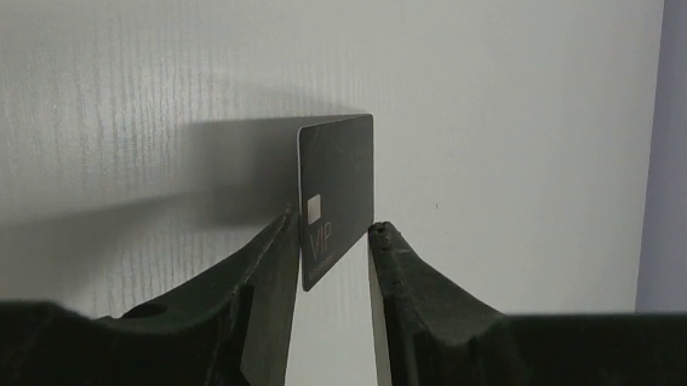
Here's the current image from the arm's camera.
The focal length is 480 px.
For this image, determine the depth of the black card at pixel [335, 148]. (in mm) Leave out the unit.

175

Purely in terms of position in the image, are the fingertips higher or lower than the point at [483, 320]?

higher

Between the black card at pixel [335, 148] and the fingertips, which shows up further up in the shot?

the black card at pixel [335, 148]

